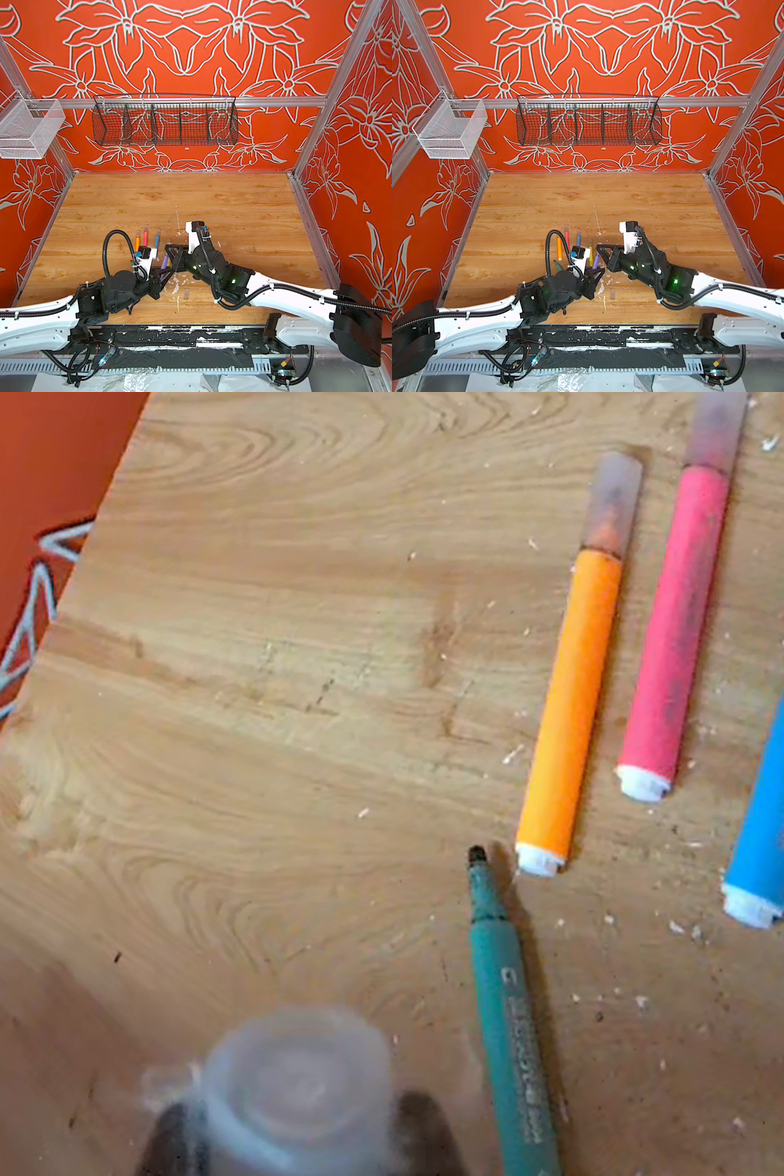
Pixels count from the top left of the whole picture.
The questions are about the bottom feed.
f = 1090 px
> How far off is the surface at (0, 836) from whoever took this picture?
23.4 in
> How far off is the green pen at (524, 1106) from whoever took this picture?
12.7 in
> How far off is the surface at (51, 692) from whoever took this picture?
24.1 in
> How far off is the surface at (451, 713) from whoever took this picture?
15.8 in
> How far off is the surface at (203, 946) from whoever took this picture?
17.8 in
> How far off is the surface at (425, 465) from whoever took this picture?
17.9 in
